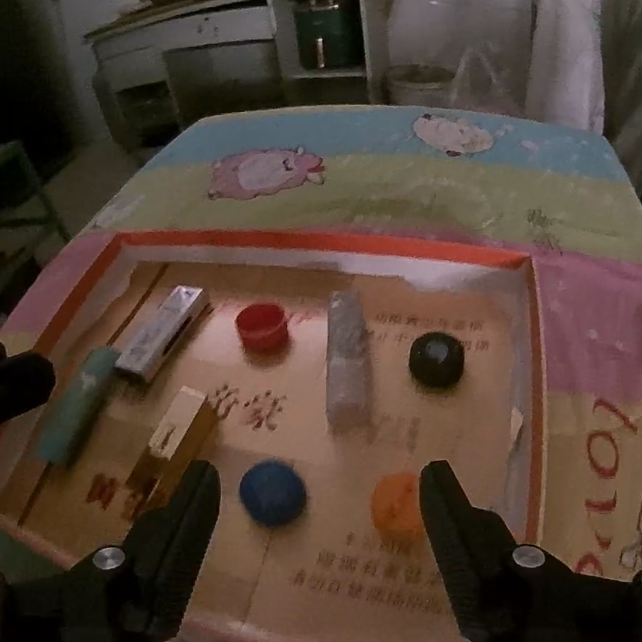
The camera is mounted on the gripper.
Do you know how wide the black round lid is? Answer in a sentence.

That'd be about 2.9 centimeters.

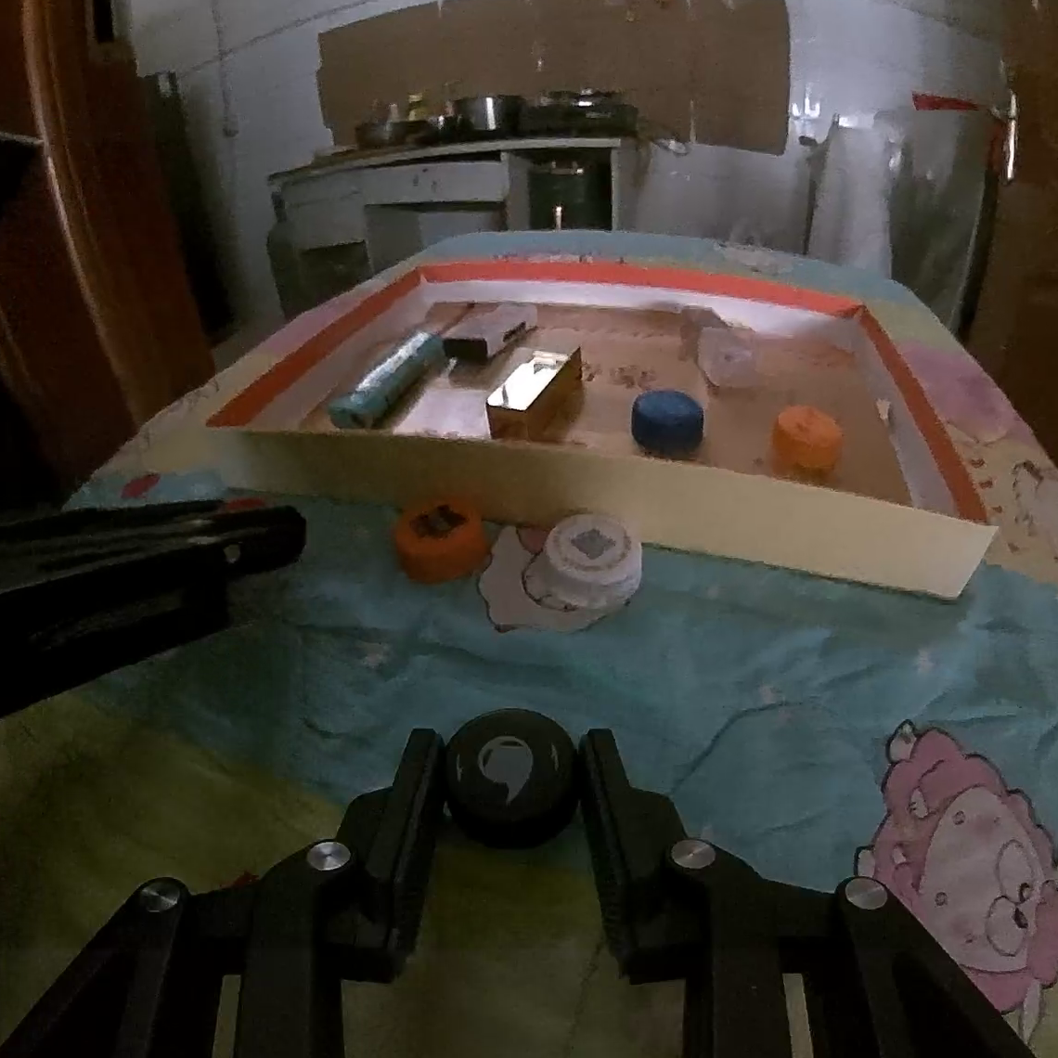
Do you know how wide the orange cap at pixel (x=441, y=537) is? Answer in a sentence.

That'd be about 2.8 centimeters.

